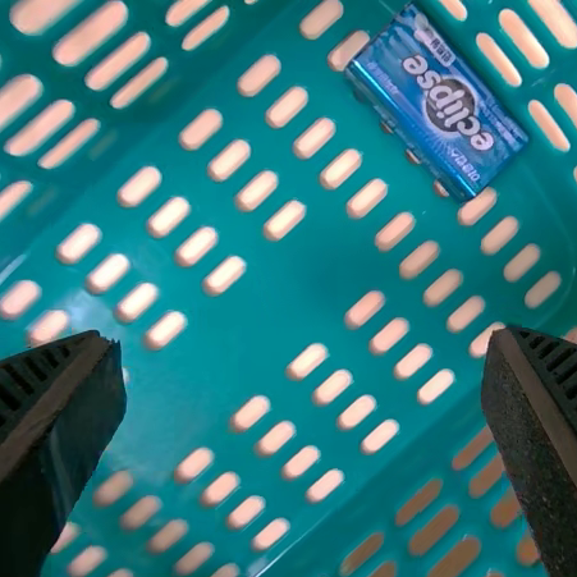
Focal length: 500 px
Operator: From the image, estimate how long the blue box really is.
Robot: around 0.077 m
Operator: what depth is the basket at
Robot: around 0.226 m
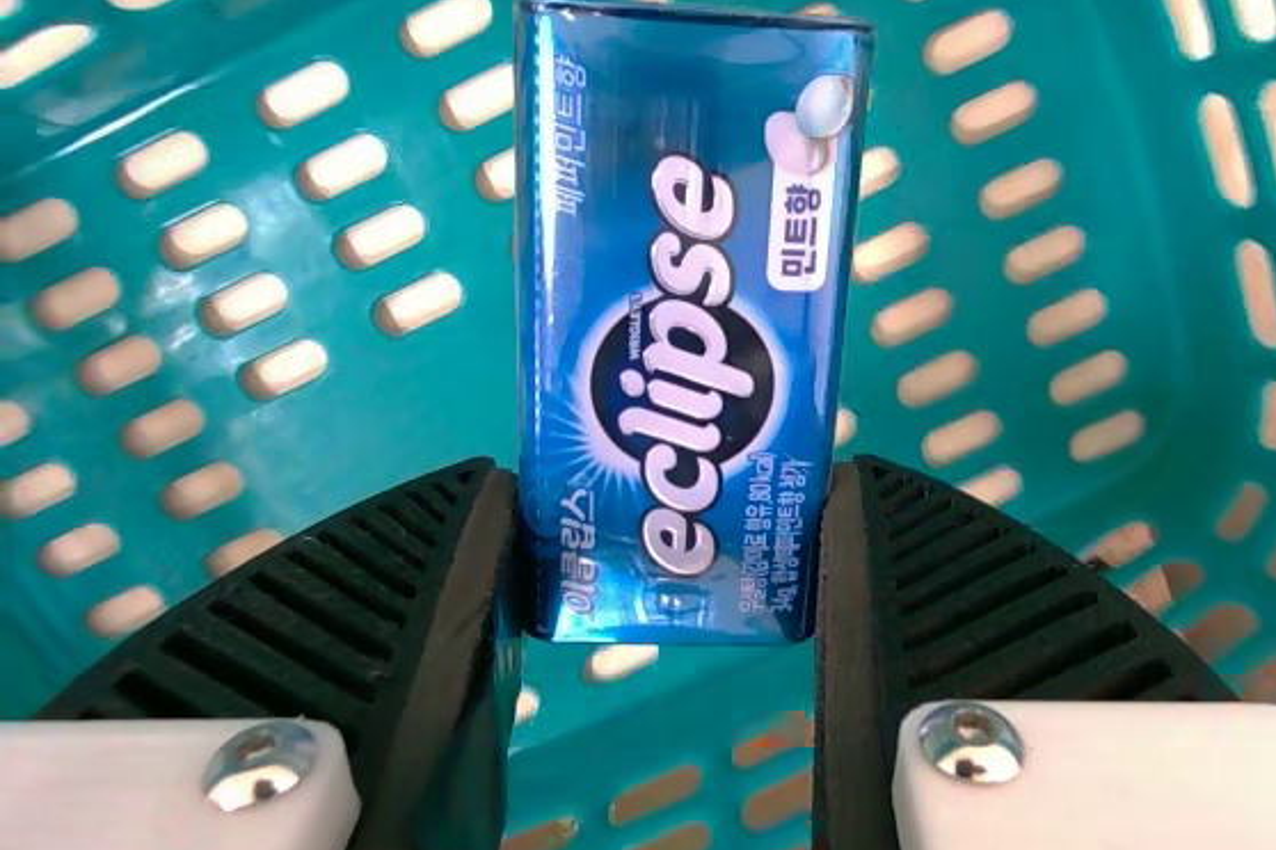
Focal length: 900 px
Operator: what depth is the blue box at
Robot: around 0.101 m
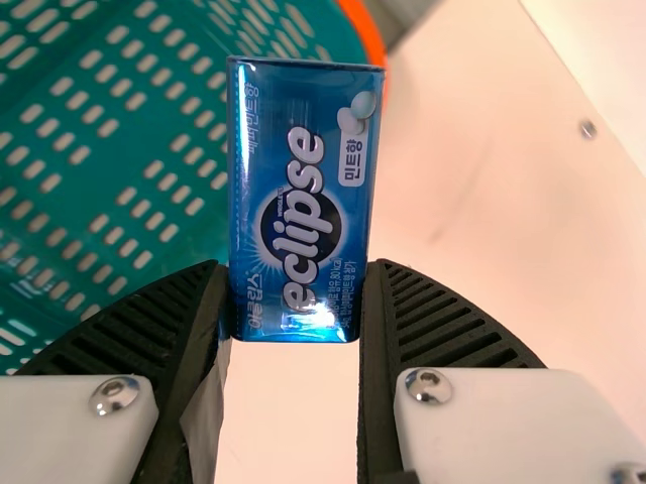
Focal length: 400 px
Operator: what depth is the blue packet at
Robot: around 0.097 m
